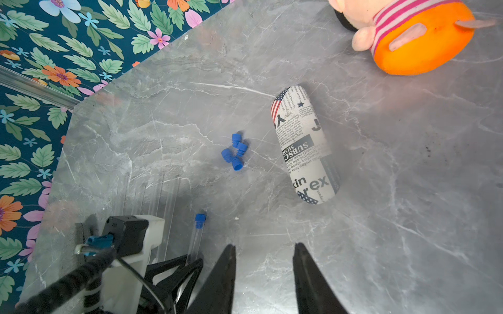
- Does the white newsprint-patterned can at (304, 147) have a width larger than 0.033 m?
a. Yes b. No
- a
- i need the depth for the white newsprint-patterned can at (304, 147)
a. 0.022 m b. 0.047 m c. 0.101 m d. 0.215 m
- d
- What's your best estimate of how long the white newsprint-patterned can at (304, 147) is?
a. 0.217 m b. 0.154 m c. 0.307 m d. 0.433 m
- b
